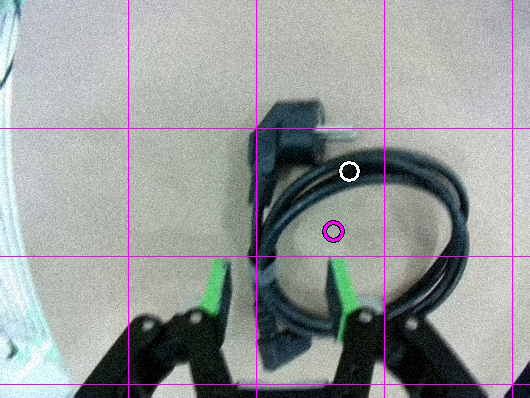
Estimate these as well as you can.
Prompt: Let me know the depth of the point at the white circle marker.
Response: 15.4 cm

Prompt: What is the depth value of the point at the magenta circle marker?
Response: 19.6 cm

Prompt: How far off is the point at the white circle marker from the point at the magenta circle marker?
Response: 5.5 cm

